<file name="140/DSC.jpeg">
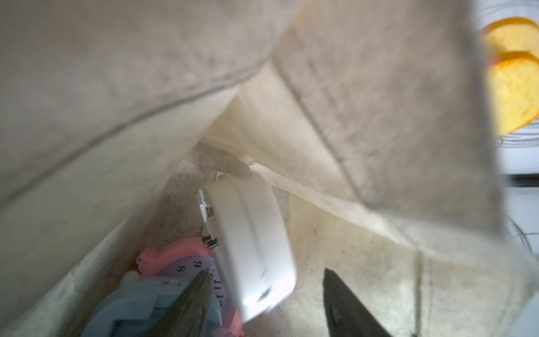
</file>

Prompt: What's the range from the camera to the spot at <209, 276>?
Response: Approximately 0.092 metres.

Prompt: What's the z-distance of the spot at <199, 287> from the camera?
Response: Roughly 0.079 metres from the viewpoint.

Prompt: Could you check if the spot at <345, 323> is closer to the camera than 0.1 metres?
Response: yes

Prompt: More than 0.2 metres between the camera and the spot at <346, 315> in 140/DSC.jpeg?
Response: no

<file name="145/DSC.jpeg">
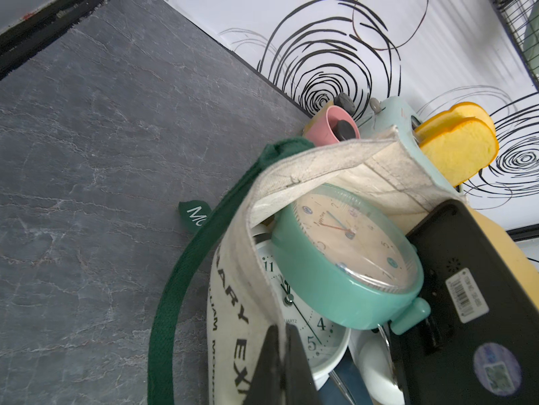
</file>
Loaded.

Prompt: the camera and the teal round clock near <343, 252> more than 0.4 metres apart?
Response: no

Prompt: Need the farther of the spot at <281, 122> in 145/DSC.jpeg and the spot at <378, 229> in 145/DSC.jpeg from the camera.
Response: The farther one is the spot at <281, 122> in 145/DSC.jpeg.

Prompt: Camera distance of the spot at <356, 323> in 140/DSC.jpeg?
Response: 0.061 metres, roughly.

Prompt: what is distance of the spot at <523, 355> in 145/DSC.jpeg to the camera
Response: 0.107 metres, roughly.

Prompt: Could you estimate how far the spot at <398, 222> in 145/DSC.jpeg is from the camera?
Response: It's 0.206 metres away.

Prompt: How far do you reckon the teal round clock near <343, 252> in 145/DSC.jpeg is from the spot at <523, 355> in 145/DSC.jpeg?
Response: That's roughly 0.101 metres.

